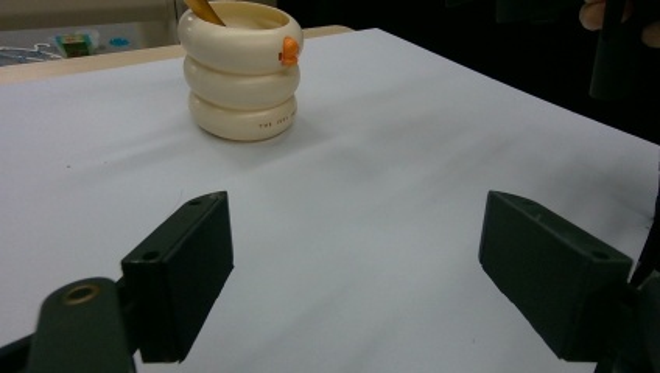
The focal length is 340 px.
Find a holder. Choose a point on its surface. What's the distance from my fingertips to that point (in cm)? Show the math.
Where the fingertips would meet: at (358, 209), depth ≈ 11.4 cm
Holder: at (242, 67), depth ≈ 26.2 cm
Forward = object depth - fingertip depth = 26.2 - 11.4 = 14.8 cm
Right of the fingertips ≈ -7.8 cm
Down from the fingertips ≈ -10.0 cm
Straight-line distance = √(forward² + right² + down²) = √(14.8² + (-7.8)² + (-10.0)²) = 19.5 cm
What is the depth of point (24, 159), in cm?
25.4
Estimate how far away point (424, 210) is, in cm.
28.1
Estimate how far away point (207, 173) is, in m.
0.275
